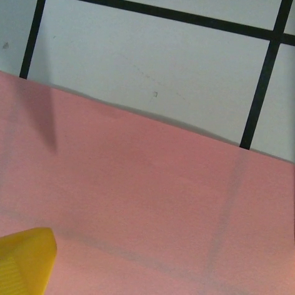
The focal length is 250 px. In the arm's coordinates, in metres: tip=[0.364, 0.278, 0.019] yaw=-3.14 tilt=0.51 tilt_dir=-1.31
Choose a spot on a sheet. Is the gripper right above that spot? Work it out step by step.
Sheet: pixel (143, 207)
Going straight down, the gripper lands at: (176, 232)
Offset right in the image ≈ -0.014 m
Offset up in the image ≈ 0.010 m
Image right, in the arm's axes = (cos(yaw), sin(yaw)) = (cos(-3.14), sin(-3.14)) = (-1.000, -0.002)
Image up, in the arm's axes = (-sin(yaw), cos(yaw)) = (0.002, -1.000)
Move = offset right * image right + offset up * image up = -0.014 * (-1.000, -0.002) + 0.010 * (0.002, -1.000) = (0.014, -0.010) m
New position = tip + move = (0.364, 0.278) + (0.014, -0.010) = (0.378, 0.268) m
Distance to move = sqrt(0.014^2 + (-0.010)^2) = 0.017 m
Lined up (within 0.02 m)? 0.017 < 0.02, so yes
